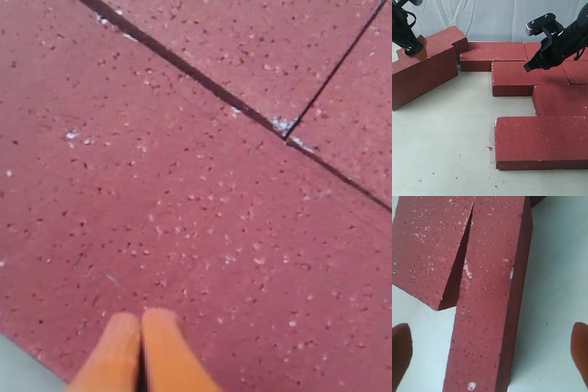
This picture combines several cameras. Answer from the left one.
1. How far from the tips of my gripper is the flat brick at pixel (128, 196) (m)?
approx. 0.078 m
